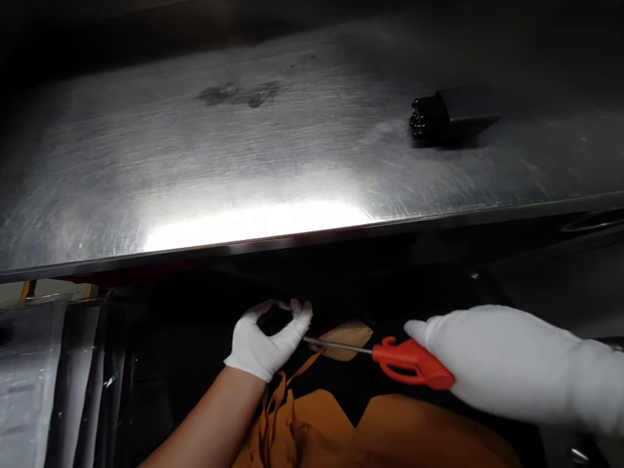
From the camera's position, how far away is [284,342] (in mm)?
325

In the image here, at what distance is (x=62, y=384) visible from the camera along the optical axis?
12.95 inches

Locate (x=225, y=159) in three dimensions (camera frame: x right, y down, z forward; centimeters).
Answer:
(-7.9, -9.1, 22.5)

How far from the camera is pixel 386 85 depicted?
0.879ft

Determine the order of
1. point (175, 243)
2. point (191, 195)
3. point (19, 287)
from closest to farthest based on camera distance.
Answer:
point (175, 243) < point (191, 195) < point (19, 287)

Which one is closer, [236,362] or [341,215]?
[341,215]

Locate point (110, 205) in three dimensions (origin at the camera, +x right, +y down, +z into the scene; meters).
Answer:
(-0.179, -0.033, 0.201)

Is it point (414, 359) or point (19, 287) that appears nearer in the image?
point (414, 359)

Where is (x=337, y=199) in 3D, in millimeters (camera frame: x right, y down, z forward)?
(19, -35, 201)

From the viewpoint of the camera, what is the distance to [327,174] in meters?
0.213

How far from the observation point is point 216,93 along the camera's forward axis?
27.6 centimetres

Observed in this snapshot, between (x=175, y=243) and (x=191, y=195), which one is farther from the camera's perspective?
(x=191, y=195)

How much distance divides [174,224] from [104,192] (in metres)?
0.091

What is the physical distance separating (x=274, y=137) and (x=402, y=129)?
0.112m

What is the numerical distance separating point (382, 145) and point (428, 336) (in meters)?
0.220

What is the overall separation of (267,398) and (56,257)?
300 millimetres

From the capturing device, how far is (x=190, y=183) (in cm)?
21.2

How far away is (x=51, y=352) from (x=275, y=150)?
1.779 ft

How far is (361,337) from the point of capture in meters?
0.427

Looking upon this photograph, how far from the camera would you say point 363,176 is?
0.694 feet

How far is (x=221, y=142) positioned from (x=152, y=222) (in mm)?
121

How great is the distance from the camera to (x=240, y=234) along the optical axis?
188 millimetres

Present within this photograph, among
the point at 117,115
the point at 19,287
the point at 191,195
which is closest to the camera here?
the point at 191,195
